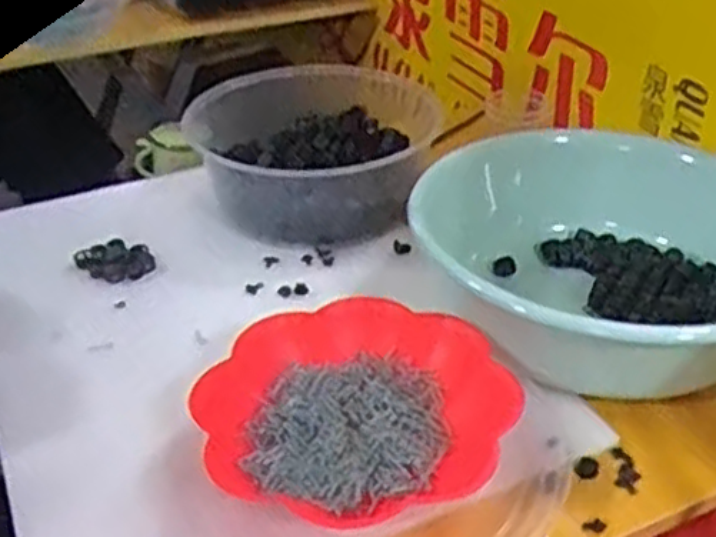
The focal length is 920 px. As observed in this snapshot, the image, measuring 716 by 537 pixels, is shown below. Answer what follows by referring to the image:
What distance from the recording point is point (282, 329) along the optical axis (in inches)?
25.97

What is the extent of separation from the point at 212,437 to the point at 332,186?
0.970ft

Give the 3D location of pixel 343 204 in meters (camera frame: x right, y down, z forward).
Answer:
(-0.012, -0.055, 0.802)

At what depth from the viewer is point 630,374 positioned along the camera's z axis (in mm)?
625

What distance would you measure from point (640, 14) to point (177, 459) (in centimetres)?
56.4

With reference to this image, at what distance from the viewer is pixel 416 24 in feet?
3.898

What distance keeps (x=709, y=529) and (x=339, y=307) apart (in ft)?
0.963

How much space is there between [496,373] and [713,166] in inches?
10.24

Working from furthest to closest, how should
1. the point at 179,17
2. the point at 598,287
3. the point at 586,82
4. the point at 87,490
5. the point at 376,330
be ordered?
the point at 179,17
the point at 586,82
the point at 598,287
the point at 376,330
the point at 87,490

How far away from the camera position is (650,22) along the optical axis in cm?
81.2

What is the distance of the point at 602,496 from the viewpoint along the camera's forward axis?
1.887ft

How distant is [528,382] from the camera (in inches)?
24.79

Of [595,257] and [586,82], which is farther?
[586,82]

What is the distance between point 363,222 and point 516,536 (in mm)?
354

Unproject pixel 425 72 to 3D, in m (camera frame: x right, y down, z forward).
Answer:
(0.089, -0.259, 1.210)

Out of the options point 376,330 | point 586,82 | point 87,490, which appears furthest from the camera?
point 586,82

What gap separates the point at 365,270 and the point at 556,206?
17.3 centimetres

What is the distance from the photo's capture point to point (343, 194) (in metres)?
0.798

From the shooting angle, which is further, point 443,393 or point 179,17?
point 179,17

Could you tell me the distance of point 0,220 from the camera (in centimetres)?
88.0

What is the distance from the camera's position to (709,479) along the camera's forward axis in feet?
1.971

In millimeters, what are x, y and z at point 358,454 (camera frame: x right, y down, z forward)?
(0, 117, 580)
